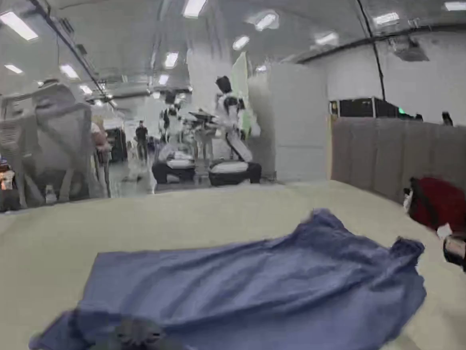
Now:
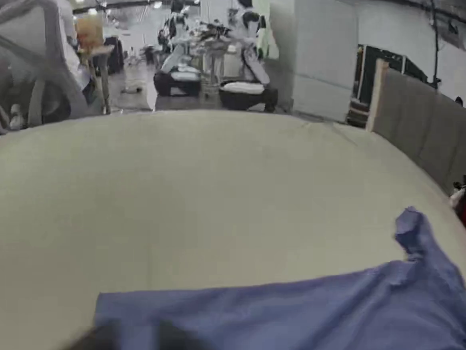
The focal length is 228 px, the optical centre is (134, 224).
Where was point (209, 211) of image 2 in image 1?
[154, 246]
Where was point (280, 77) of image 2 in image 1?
[263, 152]
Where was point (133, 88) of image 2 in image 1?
[134, 177]
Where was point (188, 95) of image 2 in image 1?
[183, 181]
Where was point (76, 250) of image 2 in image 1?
[77, 265]
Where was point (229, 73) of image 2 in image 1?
[217, 156]
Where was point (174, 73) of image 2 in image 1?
[170, 161]
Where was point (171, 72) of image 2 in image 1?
[167, 161]
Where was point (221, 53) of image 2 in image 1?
[210, 138]
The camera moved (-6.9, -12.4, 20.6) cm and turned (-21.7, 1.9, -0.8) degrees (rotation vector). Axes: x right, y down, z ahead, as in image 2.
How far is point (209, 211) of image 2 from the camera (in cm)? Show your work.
In image 1: (154, 246)
Lens distortion: small
Corrected for the turn = (154, 246) rotated by (21.7, -1.9, 0.8) degrees = (147, 158)
Parallax in x = 147 − 209 = -62 px
Pixels from centre = 147 − 134 = 13 px
Depth = (focal length × move right − pixels from centre × move ahead) ÷ parallax = (228 × (-6.9) − 13 × 20.6) ÷ (-62) = (-1573.2 − 267.8) ÷ (-62) = -1841 ÷ (-62) = 29.7 cm
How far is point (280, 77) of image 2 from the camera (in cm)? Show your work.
In image 1: (263, 152)
Lens distortion: too large to triangulate
Estimated depth ≈ 221.8 cm
